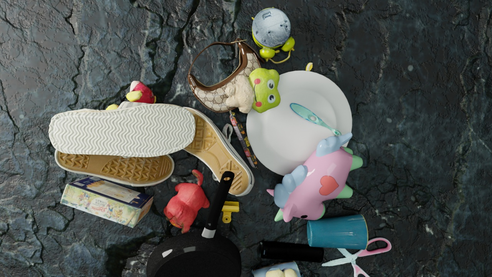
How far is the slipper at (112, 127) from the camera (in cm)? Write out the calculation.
Opposite edges: (48, 129), (195, 129)
Real size across the view ≈ 29.0 cm
Size in pixels = 195 - 48 = 147 px
Focal length ≈ 350 px
Distance from the camera = focal length × real size / size in pixels = 350 × 29.0 / 147 = 69.0 cm
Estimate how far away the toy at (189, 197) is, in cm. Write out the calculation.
Opposite edges: (202, 174), (166, 217)
Real size across the view ≈ 12.1 cm
Size in pixels = √((202 - 166)² + (217 - 174)²) = 56 px
Distance from the camera = focal length × real size / size in pixels = 350 × 12.1 / 56 = 75.6 cm
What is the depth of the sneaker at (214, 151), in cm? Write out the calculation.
Opposite edges: (183, 107), (254, 178)
Real size across the view ≈ 21.6 cm
Size in pixels = √((254 - 183)² + (178 - 107)²) = 100 px
Distance from the camera = focal length × real size / size in pixels = 350 × 21.6 / 100 = 75.6 cm
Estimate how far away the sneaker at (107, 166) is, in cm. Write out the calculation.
Opposite edges: (56, 163), (173, 168)
Real size across the view ≈ 25.1 cm
Size in pixels = √((173 - 56)² + (168 - 163)²) = 117 px
Distance from the camera = focal length × real size / size in pixels = 350 × 25.1 / 117 = 75.1 cm
